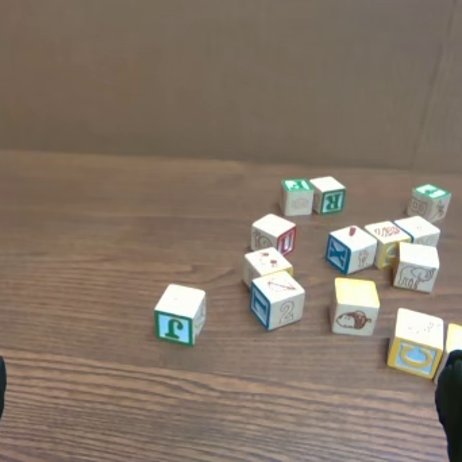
Compared with the jaws, the green-faced cube at (432,197) is further to the right in the image.
With respect to the green-faced cube at (432,197), the pale wooden cube at (180,308) is positioned to the left in the frame.
The green-faced cube at (432,197) is the target; the vertical direction the pale wooden cube at (180,308) needs to travel in the image is up.
